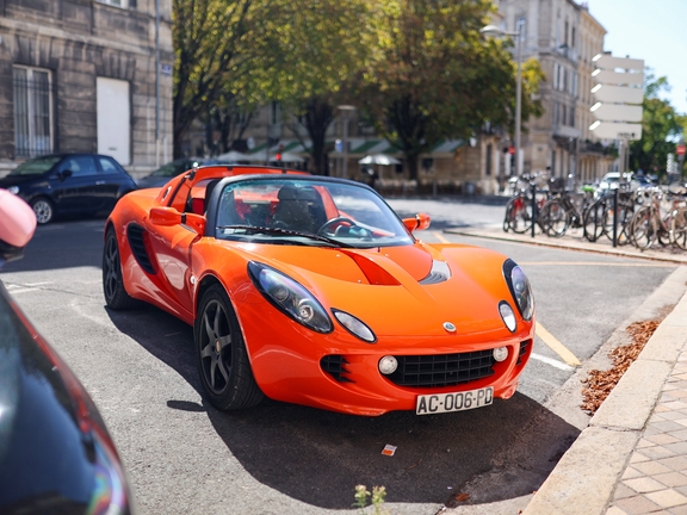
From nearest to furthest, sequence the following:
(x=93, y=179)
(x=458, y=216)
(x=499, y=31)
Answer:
(x=93, y=179) → (x=458, y=216) → (x=499, y=31)

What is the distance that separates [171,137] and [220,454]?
21431 millimetres

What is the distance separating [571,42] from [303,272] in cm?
6942

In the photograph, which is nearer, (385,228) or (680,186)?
(385,228)

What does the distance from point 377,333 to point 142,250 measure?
279 centimetres

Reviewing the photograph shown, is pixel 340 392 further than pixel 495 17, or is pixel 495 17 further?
pixel 495 17

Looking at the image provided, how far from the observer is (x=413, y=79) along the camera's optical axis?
40.1 meters

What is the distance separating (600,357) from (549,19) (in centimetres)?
6053

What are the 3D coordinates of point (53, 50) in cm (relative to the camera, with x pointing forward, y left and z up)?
(1978, 742, 529)

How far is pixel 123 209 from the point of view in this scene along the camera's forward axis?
638 cm

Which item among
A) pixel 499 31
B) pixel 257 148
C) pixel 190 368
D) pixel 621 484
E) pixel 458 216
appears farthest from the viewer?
pixel 257 148

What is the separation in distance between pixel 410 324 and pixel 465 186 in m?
46.8

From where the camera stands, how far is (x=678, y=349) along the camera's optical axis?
5432mm

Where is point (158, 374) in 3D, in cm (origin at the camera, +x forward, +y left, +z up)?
(483, 116, -73)

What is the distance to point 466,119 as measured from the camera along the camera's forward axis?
136ft

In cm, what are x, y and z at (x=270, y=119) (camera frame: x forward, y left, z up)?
(5913, 562, 1055)

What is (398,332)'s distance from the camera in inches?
144

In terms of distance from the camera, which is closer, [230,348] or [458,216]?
[230,348]

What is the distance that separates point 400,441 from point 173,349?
2169 mm

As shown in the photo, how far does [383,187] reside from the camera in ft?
144

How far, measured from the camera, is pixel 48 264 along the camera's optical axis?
9.47m

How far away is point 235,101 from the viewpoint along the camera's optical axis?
44602 millimetres

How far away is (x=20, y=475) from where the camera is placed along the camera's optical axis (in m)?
1.49
